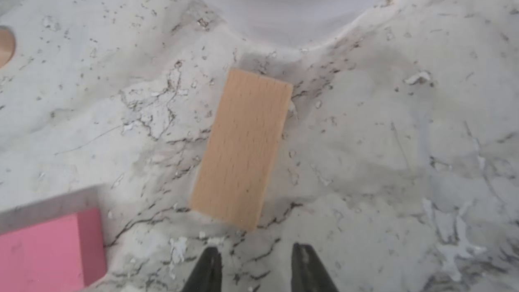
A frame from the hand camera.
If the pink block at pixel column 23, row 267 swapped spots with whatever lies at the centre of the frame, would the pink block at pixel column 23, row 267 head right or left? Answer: right
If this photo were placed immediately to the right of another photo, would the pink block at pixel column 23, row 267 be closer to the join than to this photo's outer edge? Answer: yes
